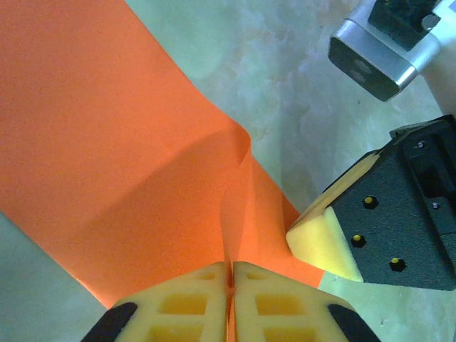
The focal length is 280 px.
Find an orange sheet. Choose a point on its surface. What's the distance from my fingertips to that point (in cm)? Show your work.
Where the fingertips would meet: at (231, 258), depth ~ 9.5 cm
Orange sheet: at (130, 177), depth ~ 11.7 cm
Forward = object depth - fingertip depth = 11.7 - 9.5 = 2.2 cm
Right of the fingertips ~ -4.2 cm
Down from the fingertips ~ -2.7 cm
Distance = sqrt(forward**2 + right**2 + down**2) = sqrt(2.2**2 + (-4.2)**2 + (-2.7)**2) = 5.5 cm
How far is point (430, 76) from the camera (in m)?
0.121
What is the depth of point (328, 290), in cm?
16.2
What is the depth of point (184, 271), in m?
0.119
